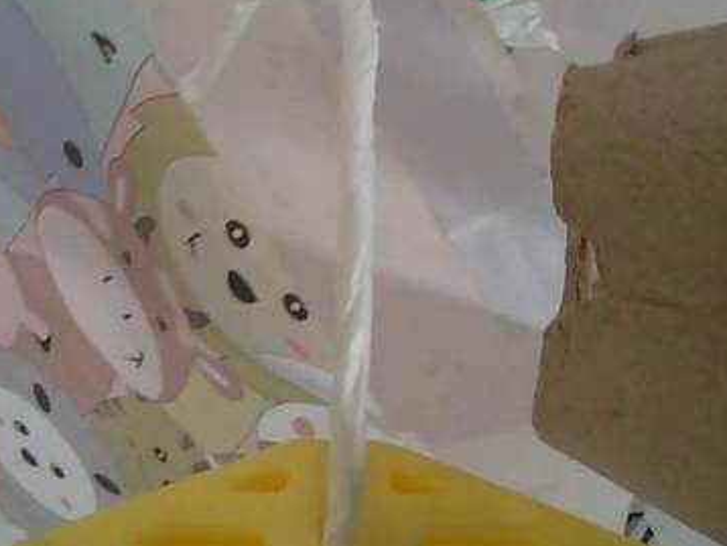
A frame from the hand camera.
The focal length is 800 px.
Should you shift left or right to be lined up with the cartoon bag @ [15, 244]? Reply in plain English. Left, judging by the image.
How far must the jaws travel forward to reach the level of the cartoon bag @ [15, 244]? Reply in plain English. Looks like 93 mm.
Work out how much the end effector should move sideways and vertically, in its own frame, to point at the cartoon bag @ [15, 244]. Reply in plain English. Move 78 mm left and 23 mm down.
